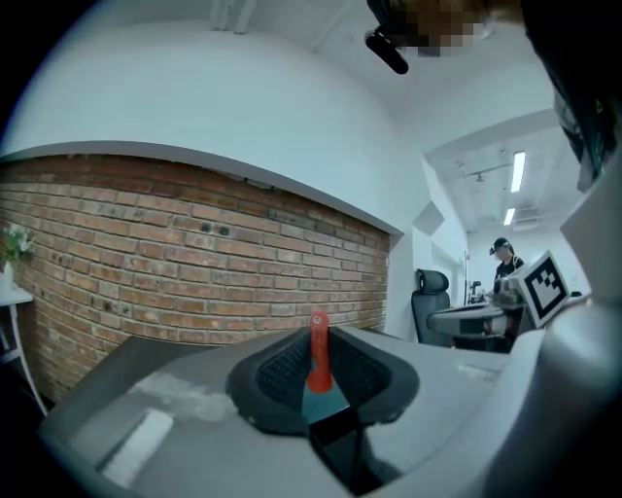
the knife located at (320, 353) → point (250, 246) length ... 527 millimeters
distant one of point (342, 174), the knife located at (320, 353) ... point (342, 174)
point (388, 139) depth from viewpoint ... 990 millimeters
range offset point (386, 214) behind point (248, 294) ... 284 millimeters
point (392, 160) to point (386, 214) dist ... 526 millimeters
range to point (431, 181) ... 834 millimeters
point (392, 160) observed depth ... 946 millimeters
